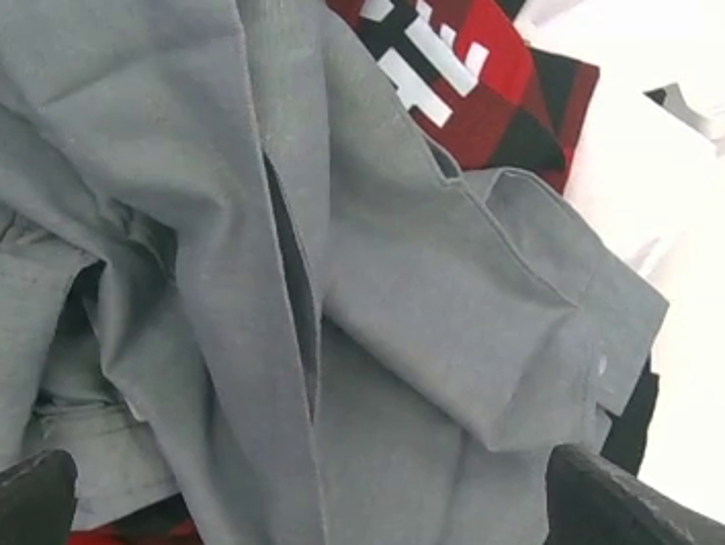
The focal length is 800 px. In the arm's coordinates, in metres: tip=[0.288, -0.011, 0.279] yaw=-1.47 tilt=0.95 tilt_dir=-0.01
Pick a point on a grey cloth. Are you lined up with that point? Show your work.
Grey cloth: at (199, 236)
Spot straight below the gripper: (272, 447)
Offset right in the image ~ -0.022 m
Offset up in the image ~ 0.059 m
Image right, in the arm's axes = (cos(yaw), sin(yaw)) = (cos(-1.47), sin(-1.47)) = (0.101, -0.995)
Image up, in the arm's axes = (-sin(yaw), cos(yaw)) = (0.995, 0.101)
Move = offset right * image right + offset up * image up = -0.022 * (0.101, -0.995) + 0.059 * (0.995, 0.101) = (0.056, 0.028) m
New position = tip + move = (0.288, -0.011) + (0.056, 0.028) = (0.344, 0.017) m
Distance to move = sqrt(0.056**2 + 0.028**2) = 0.063 m
Lined up (within 0.02 m)? 0.063 >= 0.02, so no
